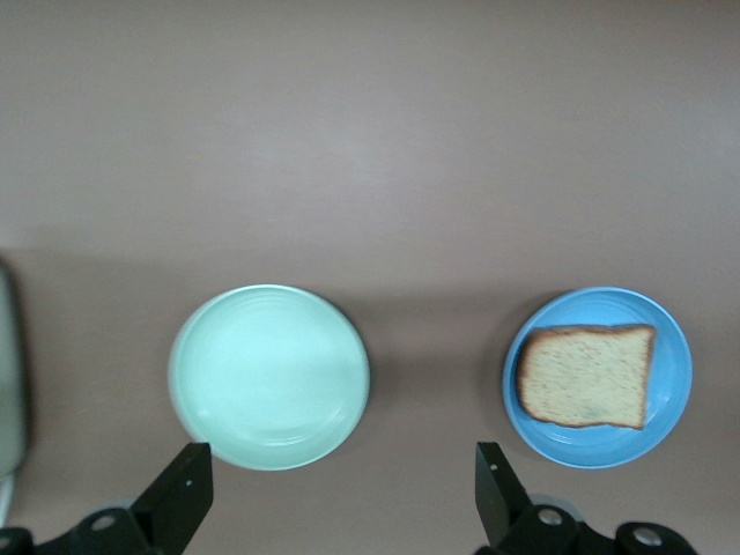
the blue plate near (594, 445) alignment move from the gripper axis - 25.2 cm to the right, then 14.5 cm down
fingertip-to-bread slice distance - 37.7 cm
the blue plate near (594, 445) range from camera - 48.7 cm
